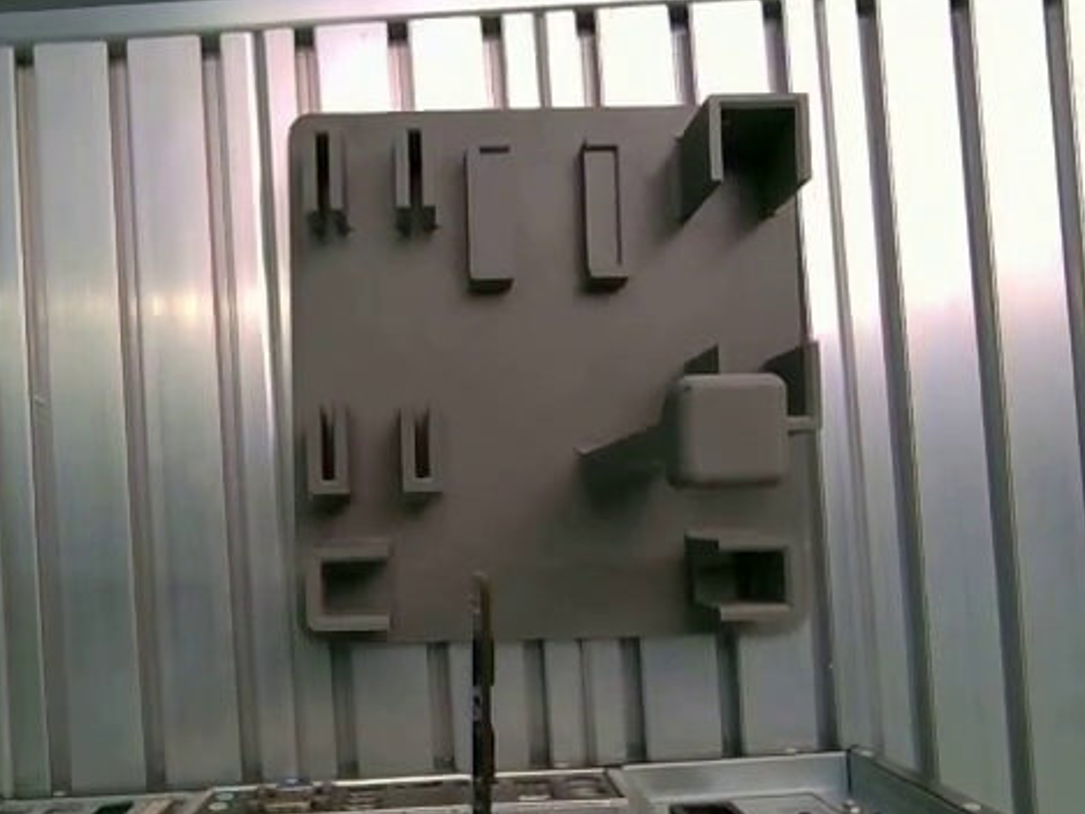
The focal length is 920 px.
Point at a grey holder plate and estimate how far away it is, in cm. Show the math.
Pixel: (555, 355)
Edge pixels: (543, 113), (563, 637)
Size in pixels = √((563 - 543)² + (637 - 113)²) = 524 px
True size ≈ 21.3 cm
Distance from the camera = focal length · true size / size in pixels = 920 · 21.3 / 524 = 37.4 cm
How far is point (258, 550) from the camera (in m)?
0.38
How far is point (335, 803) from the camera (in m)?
0.34
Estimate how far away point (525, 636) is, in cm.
37.2
